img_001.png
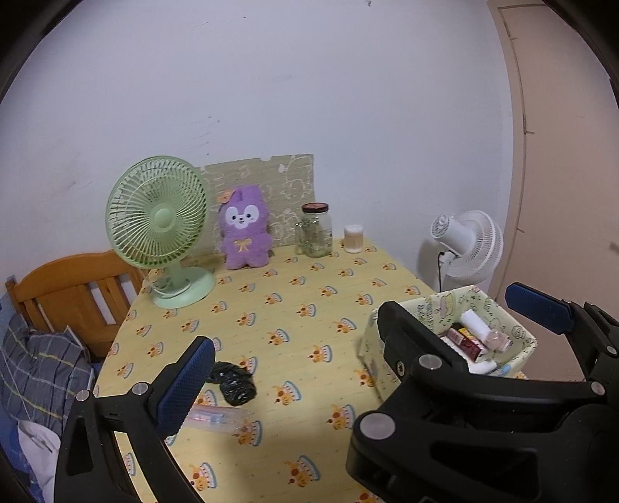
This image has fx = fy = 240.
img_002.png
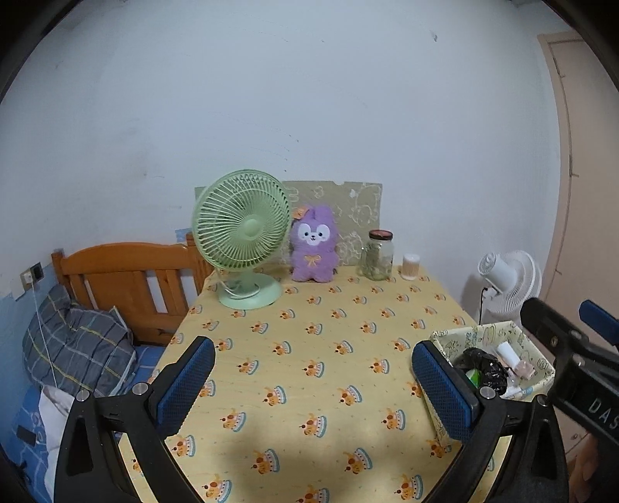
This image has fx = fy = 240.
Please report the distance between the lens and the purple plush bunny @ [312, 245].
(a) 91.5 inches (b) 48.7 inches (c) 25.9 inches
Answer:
(c)
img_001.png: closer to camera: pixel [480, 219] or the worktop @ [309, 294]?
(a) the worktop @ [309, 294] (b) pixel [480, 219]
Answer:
(a)
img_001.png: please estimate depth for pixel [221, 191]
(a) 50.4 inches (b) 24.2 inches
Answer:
(b)
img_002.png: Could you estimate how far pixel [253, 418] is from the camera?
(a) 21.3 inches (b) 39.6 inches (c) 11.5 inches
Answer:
(c)
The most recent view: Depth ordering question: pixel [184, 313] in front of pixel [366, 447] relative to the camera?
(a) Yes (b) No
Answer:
(b)
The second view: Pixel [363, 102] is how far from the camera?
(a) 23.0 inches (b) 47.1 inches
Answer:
(a)
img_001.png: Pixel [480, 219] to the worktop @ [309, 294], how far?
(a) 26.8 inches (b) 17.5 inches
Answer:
(a)
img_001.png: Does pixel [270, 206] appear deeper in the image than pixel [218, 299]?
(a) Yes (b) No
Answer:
(a)
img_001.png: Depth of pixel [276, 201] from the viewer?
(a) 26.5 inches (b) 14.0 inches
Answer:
(a)
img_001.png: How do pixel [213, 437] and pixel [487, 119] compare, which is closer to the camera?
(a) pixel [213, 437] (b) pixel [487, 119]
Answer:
(a)
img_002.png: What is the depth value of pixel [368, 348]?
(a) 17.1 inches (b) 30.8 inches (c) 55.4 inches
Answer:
(a)
